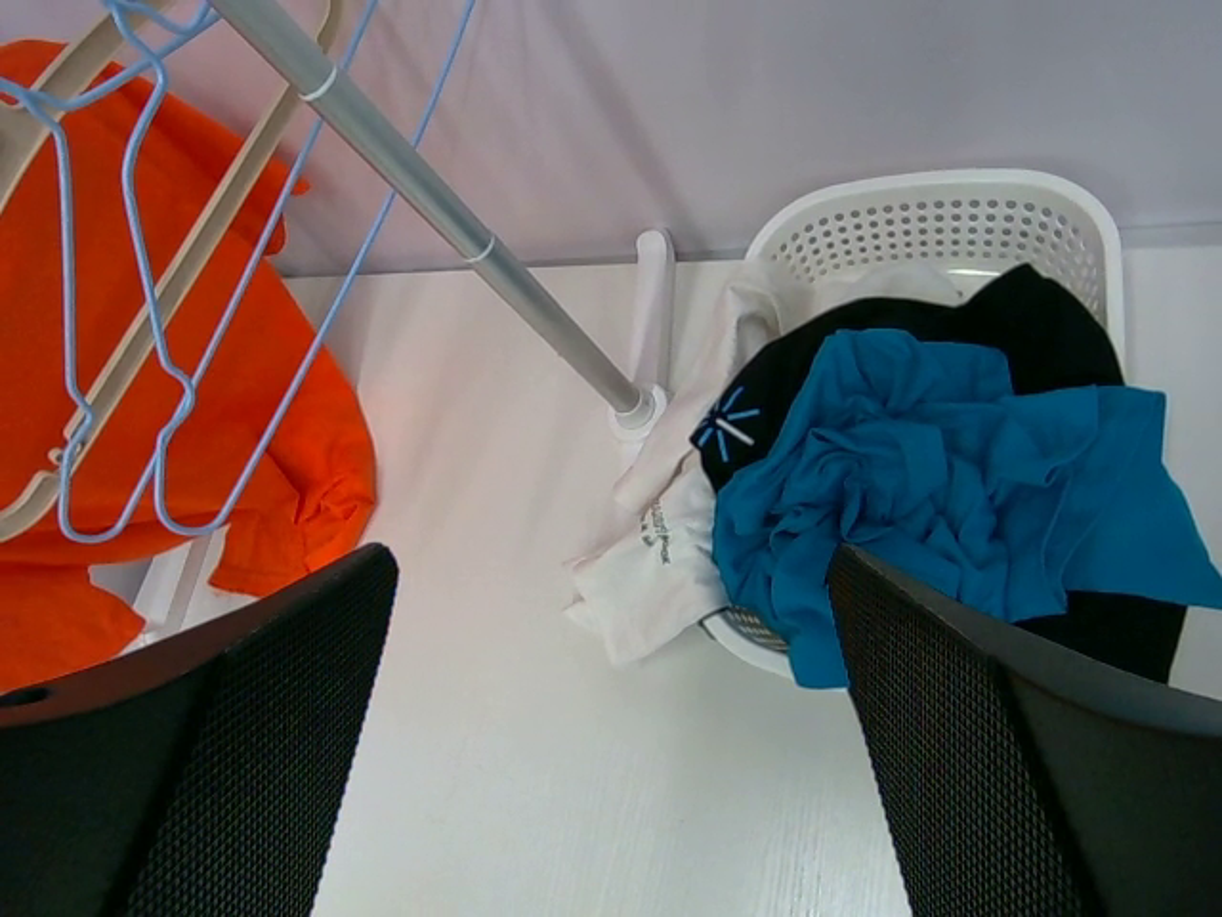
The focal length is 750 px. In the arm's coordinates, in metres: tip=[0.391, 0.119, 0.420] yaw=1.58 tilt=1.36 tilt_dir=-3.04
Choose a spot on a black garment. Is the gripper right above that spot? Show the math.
Black garment: pixel (1054, 344)
Spot straight below the gripper: (867, 736)
Error right in the picture ≈ 0.147 m
Error up in the picture ≈ 0.200 m
Picture right, in the arm's axes = (cos(yaw), sin(yaw)) = (cos(1.58), sin(1.58)) = (-0.009, 1.000)
Picture up, in the arm's axes = (-sin(yaw), cos(yaw)) = (-1.000, -0.009)
Move = error right × picture right + error up × picture up = 0.147 × (-0.009, 1.000) + 0.200 × (-1.000, -0.009) = (-0.201, 0.145) m
Goal = tip + move = (0.391, 0.119) + (-0.201, 0.145) = (0.190, 0.264) m
Length of the move = √((-0.201)² + 0.145²) = 0.248 m
Lined up (within 0.02 m)? 0.248 ≥ 0.02, so no
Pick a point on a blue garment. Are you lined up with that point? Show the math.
Blue garment: pixel (1007, 497)
Spot straight below the gripper: (867, 736)
Error right in the picture ≈ 0.102 m
Error up in the picture ≈ 0.108 m
Picture right, in the arm's axes = (cos(yaw), sin(yaw)) = (cos(1.58), sin(1.58)) = (-0.009, 1.000)
Picture up, in the arm's axes = (-sin(yaw), cos(yaw)) = (-1.000, -0.009)
Move = error right × picture right + error up × picture up = 0.102 × (-0.009, 1.000) + 0.108 × (-1.000, -0.009) = (-0.109, 0.101) m
Goal = tip + move = (0.391, 0.119) + (-0.109, 0.101) = (0.282, 0.220) m
Length of the move = √((-0.109)² + 0.101²) = 0.149 m
Lined up (within 0.02 m)? 0.149 ≥ 0.02, so no
